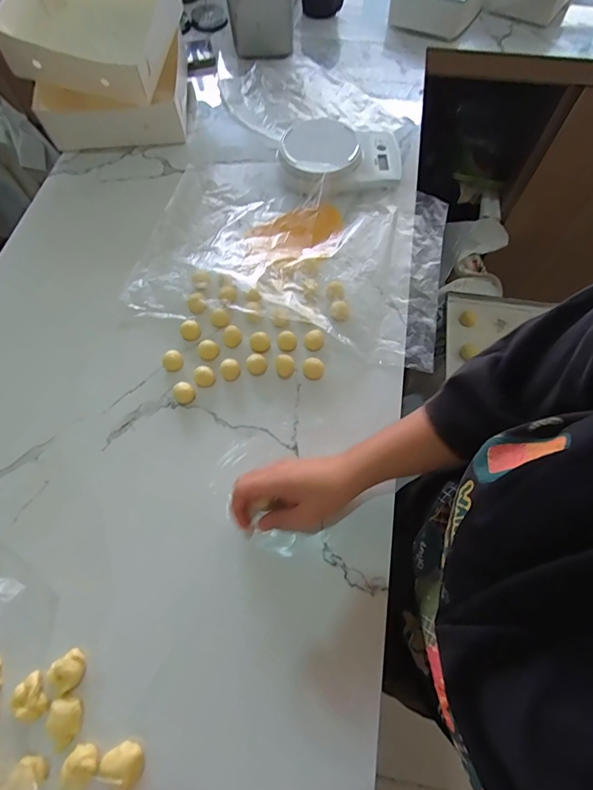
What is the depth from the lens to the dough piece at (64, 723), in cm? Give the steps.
Edge pixels: (71, 695), (58, 751)
True span across the view ≈ 5.1 cm
Span in pixels = √((71 - 58)² + (751 - 695)²) = 57 px
Focal length ≈ 390 px
Distance from the camera = focal length × true span / span in pixels = 390 × 5.1 / 57 = 34.9 cm
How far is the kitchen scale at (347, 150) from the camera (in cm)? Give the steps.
Edge pixels: (279, 143), (401, 172)
True span across the view ≈ 19.7 cm
Span in pixels = √((401 - 279)² + (172 - 143)²) = 125 px
Distance from the camera = focal length × true span / span in pixels = 390 × 19.7 / 125 = 61.5 cm
